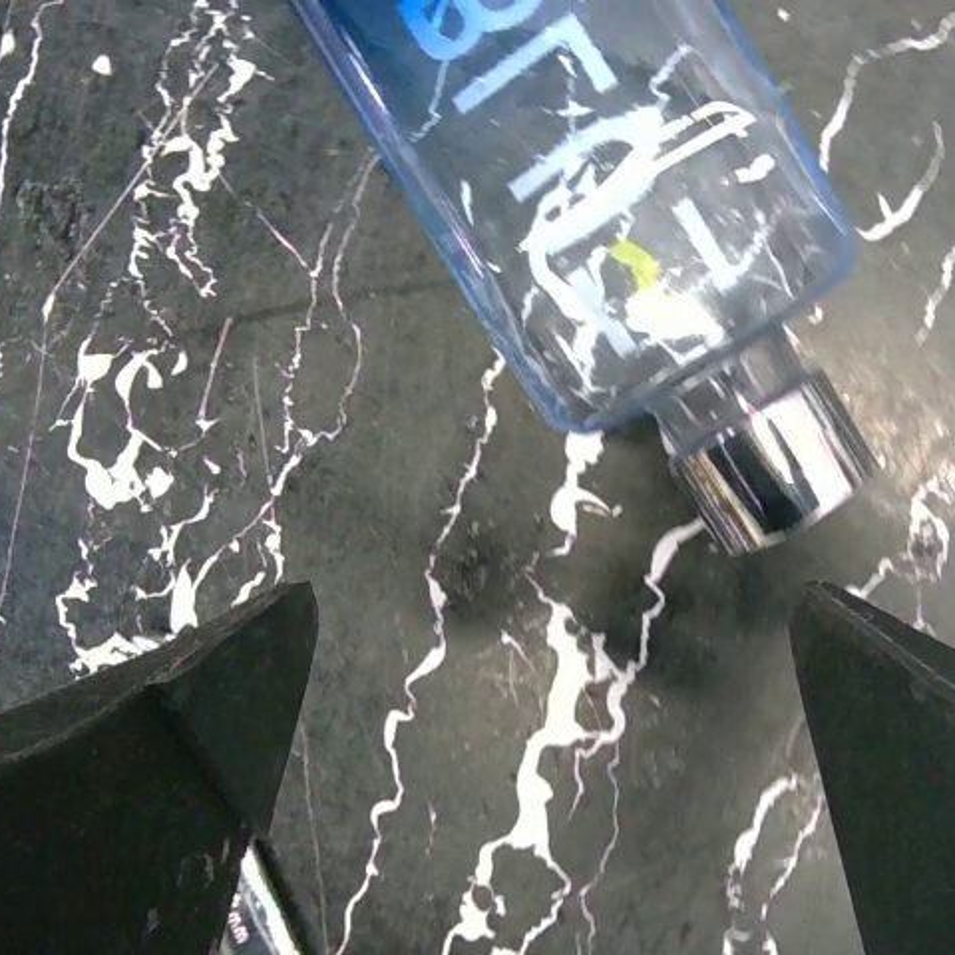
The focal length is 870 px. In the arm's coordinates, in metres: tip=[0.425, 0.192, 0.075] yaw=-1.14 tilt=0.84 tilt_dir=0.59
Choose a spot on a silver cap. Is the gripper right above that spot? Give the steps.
Silver cap: at (780, 468)
Where the gripper would land: (565, 549)
Error right in the image ≈ 0.046 m
Error up in the image ≈ 0.021 m
Image right, in the arm's axes = (cos(yaw), sin(yaw)) = (cos(-1.14), sin(-1.14)) = (0.418, -0.909)
Image up, in the arm's axes = (-sin(yaw), cos(yaw)) = (0.909, 0.418)
Move = error right * image right + error up * image up = 0.046 * (0.418, -0.909) + 0.021 * (0.909, 0.418) = (0.038, -0.033) m
Target = tip + move = (0.425, 0.192) + (0.038, -0.033) = (0.463, 0.159) m
Length of the move = sqrt(0.038^2 + (-0.033)^2) = 0.050 m
Lined up (within 0.02 m)? 0.050 >= 0.02, so no
